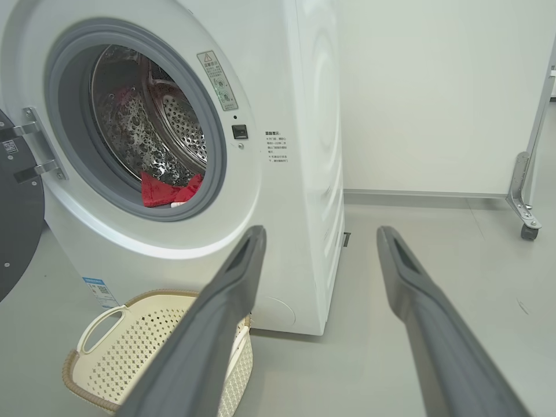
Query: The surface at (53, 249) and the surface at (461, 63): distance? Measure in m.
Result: 1.399 m
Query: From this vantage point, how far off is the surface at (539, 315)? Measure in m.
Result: 0.514 m
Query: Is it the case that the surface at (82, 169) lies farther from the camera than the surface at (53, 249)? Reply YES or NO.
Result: NO
